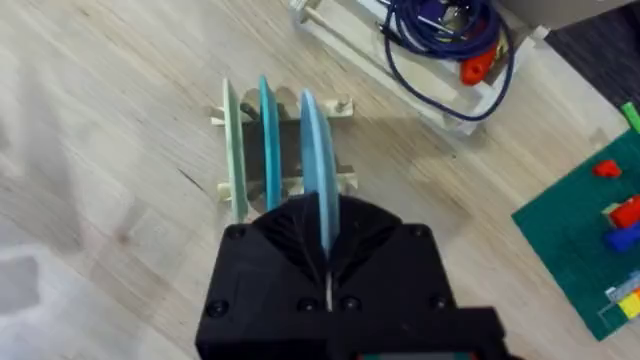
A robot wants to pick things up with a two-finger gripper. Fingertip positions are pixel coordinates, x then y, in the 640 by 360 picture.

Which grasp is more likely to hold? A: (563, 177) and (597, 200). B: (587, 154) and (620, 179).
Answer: B

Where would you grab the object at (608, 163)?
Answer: [[600, 188], [606, 147]]

